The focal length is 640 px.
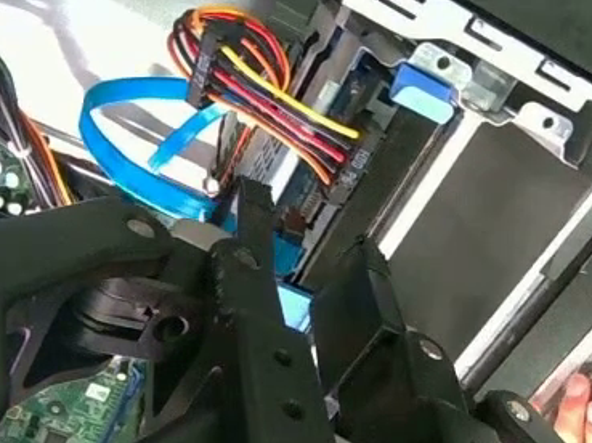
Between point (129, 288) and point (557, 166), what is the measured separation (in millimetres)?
170

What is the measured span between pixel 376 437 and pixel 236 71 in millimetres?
109

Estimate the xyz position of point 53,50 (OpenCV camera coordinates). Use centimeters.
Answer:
(-11.9, -8.4, 31.3)

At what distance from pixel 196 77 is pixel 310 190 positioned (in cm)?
4.7

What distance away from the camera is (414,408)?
0.350 feet

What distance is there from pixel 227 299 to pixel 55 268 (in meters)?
0.03

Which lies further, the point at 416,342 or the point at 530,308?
the point at 530,308

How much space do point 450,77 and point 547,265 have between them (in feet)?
0.21

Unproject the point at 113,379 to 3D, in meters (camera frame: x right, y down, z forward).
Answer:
(-0.113, 0.098, 0.383)

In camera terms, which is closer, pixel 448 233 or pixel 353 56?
pixel 353 56

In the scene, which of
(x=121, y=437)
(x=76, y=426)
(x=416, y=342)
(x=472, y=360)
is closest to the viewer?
(x=416, y=342)

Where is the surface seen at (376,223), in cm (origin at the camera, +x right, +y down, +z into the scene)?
(2.4, 0.1, 19.8)

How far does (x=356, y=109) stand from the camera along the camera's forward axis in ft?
0.60

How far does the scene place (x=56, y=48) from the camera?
0.31m

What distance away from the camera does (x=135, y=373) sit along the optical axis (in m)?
0.37

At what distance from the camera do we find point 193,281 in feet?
0.37

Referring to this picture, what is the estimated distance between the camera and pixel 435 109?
17.4cm

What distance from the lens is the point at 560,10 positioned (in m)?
0.15

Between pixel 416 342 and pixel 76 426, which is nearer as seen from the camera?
pixel 416 342

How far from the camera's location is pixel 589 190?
194mm

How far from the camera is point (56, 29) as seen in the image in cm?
30.9

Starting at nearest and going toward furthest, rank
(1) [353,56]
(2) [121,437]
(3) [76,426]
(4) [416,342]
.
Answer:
(4) [416,342] → (1) [353,56] → (2) [121,437] → (3) [76,426]

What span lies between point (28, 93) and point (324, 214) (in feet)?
0.66
